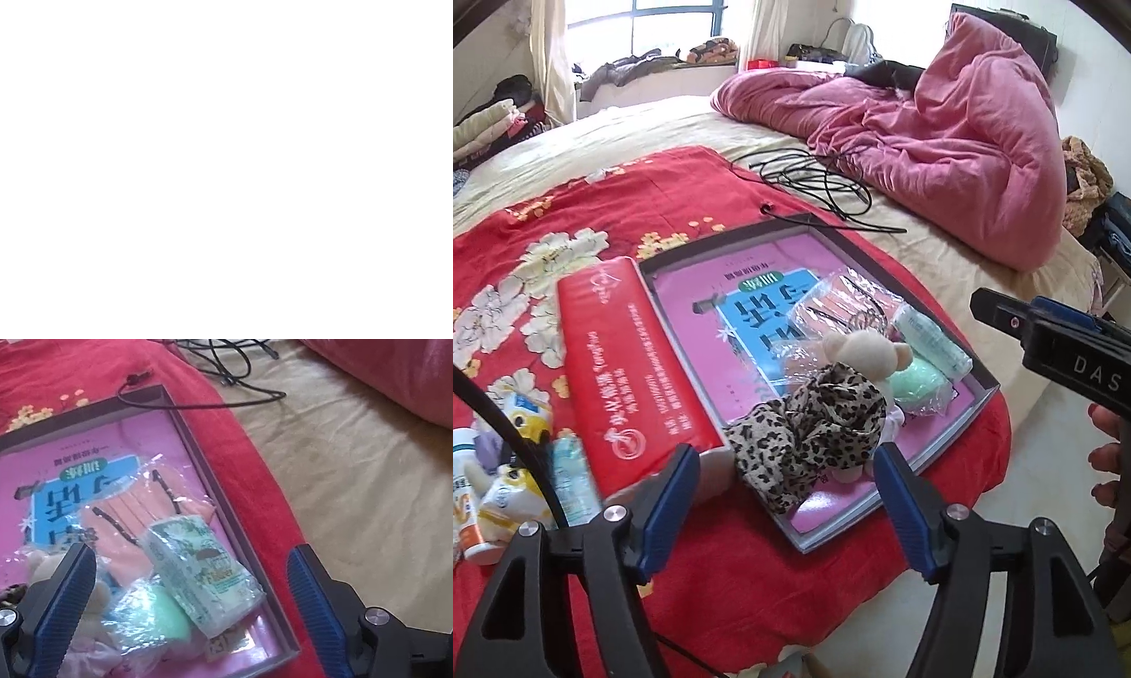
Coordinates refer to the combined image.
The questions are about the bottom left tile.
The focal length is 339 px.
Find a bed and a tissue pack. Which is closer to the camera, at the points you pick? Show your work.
Bed: pixel (393, 480), depth ≈ 28.4 cm
Tissue pack: pixel (207, 573), depth ≈ 18.8 cm
Compare the depths: 18.8 < 28.4
Answer: tissue pack
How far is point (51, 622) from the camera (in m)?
0.075
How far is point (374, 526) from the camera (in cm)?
25.5
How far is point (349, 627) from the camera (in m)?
0.069
